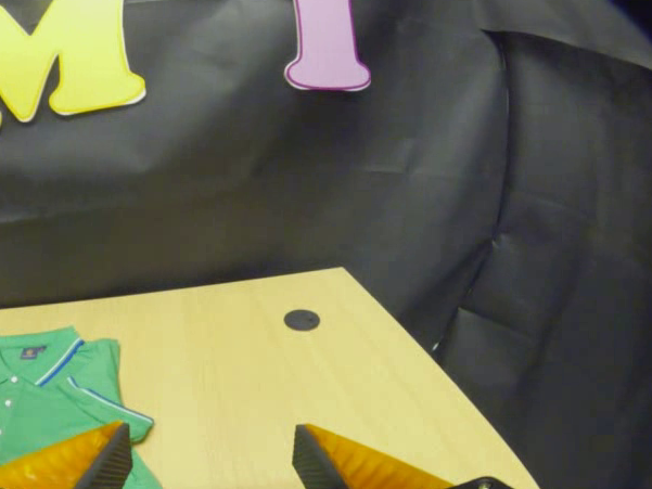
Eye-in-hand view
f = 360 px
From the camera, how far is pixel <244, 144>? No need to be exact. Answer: The camera is 20 inches from pixel <244, 144>.
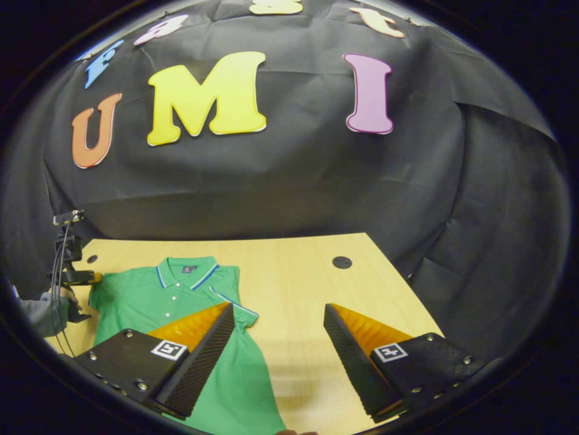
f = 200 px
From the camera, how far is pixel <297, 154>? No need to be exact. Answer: The camera is 19 inches from pixel <297, 154>.
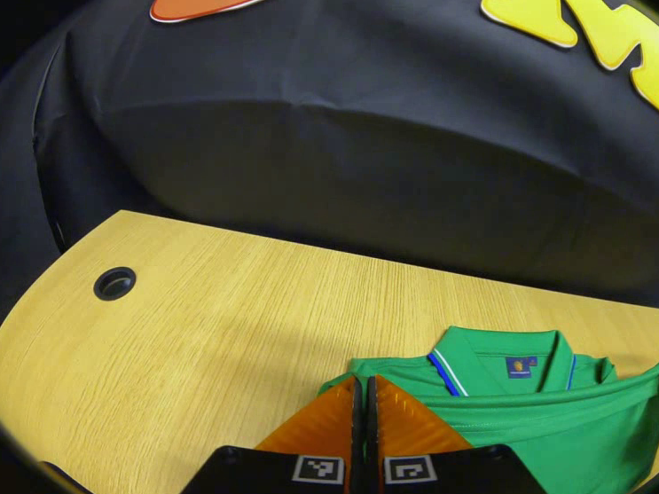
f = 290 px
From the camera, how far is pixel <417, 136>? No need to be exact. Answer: The camera is 9 inches from pixel <417, 136>.
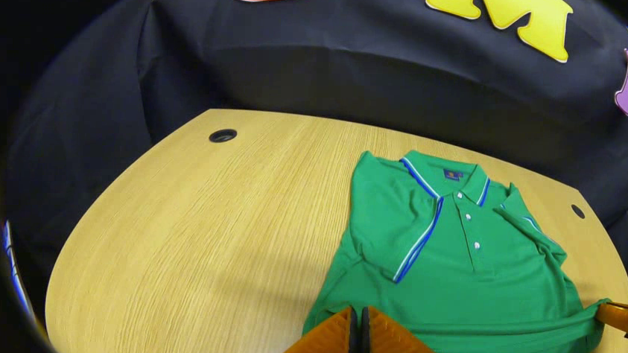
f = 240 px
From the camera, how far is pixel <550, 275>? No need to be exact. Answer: The camera is 6 inches from pixel <550, 275>.
